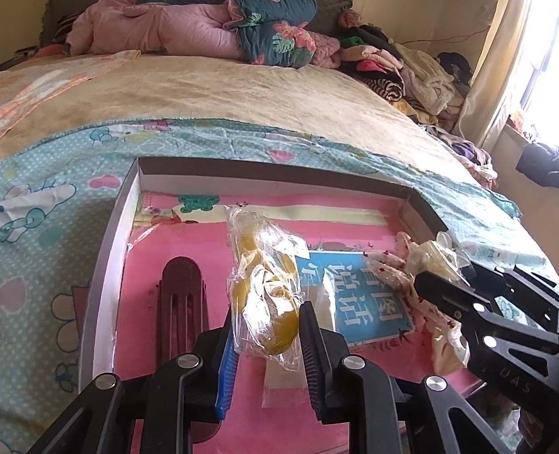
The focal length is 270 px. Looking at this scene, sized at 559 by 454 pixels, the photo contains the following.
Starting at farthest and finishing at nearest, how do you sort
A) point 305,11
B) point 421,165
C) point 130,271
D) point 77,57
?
point 305,11 > point 77,57 > point 421,165 > point 130,271

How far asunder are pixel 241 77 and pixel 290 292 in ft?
2.344

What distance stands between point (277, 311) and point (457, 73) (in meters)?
2.245

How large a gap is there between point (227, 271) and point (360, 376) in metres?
0.131

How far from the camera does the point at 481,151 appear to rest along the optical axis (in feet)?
4.106

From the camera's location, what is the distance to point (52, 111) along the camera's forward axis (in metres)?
0.313

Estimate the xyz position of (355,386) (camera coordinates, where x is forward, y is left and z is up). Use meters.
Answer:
(0.067, -0.023, -0.045)

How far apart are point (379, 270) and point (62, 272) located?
230 mm

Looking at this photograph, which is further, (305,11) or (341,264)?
(305,11)

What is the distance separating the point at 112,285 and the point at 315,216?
183 millimetres

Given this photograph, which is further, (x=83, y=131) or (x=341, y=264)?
(x=83, y=131)

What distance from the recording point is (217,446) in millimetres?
99

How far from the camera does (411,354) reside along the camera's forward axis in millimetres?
169

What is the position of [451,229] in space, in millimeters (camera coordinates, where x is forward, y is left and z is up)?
(325, -238, 1)

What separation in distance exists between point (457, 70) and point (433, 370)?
2.208 meters

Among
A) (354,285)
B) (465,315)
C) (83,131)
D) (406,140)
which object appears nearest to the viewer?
(465,315)

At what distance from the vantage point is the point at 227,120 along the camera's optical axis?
0.366 metres

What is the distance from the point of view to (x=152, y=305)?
149mm

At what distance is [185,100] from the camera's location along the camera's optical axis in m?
0.413

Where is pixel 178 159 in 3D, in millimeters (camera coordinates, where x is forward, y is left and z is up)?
(215, 84, 58)

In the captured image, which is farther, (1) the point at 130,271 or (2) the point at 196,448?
(1) the point at 130,271

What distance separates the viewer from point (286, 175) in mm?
252

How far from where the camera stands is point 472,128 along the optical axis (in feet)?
4.654
